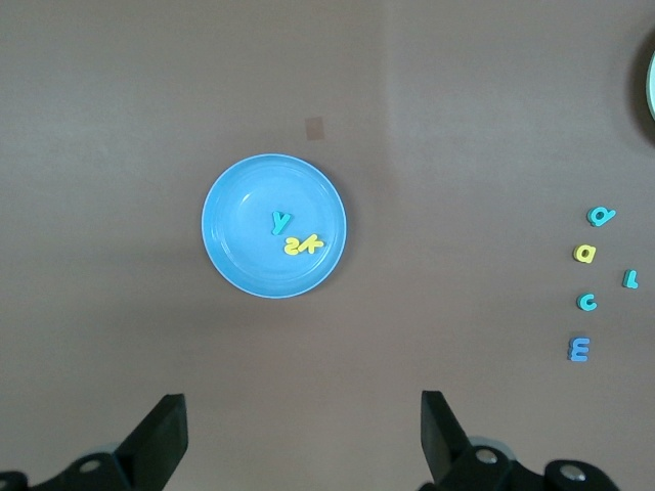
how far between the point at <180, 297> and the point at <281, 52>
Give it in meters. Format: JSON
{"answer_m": 0.372}
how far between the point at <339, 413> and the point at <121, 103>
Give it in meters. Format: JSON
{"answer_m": 0.547}
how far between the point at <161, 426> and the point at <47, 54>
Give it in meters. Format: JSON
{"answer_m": 0.611}
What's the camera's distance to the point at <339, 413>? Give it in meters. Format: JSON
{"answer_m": 0.607}
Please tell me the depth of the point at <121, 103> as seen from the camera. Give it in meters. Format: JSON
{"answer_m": 0.540}
